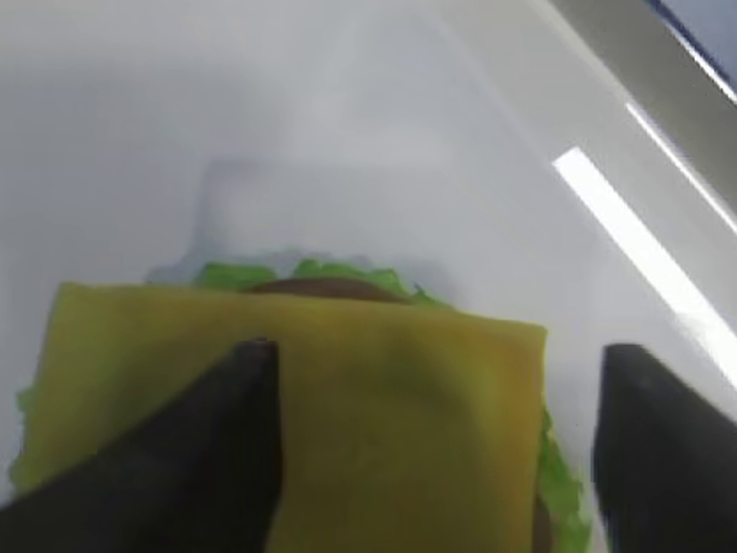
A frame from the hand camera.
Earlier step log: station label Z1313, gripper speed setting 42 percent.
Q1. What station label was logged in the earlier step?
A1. Z1313

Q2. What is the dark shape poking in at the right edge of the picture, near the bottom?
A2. A gripper finger

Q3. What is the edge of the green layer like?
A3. It is ruffled and uneven, with a wavy, leafy outline.

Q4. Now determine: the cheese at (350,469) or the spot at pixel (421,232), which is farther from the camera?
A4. spot at pixel (421,232)

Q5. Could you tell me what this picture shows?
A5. A blurry close-up from above shows a yellow cheese-like slice over a brown patty and green lettuce on a pale surface, with two dark gripper fingers at the bottom.

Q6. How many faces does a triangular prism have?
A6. Five faces

